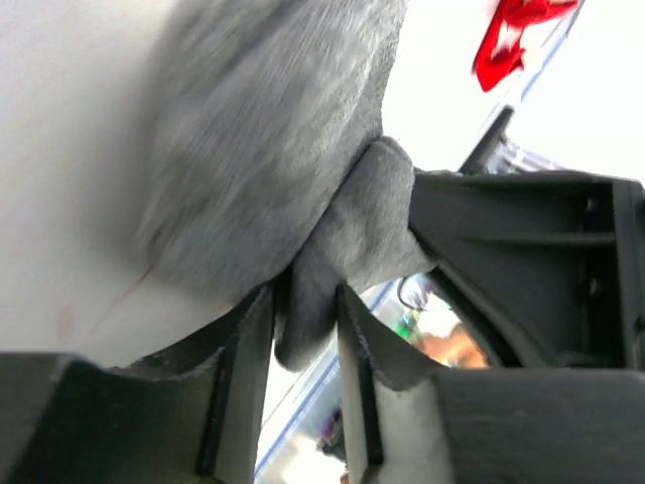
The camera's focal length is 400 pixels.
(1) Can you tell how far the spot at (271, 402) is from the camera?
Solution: ~10.5 inches
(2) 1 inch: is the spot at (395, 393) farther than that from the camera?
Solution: yes
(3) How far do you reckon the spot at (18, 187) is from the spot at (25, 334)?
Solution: ~1.3 inches
